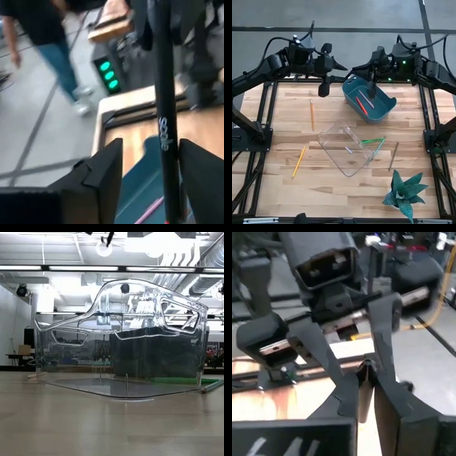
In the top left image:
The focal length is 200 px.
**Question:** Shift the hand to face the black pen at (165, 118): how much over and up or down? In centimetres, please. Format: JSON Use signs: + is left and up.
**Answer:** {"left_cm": -0.4, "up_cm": 1.9}

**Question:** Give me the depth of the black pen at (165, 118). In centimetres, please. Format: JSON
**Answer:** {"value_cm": 9.9}

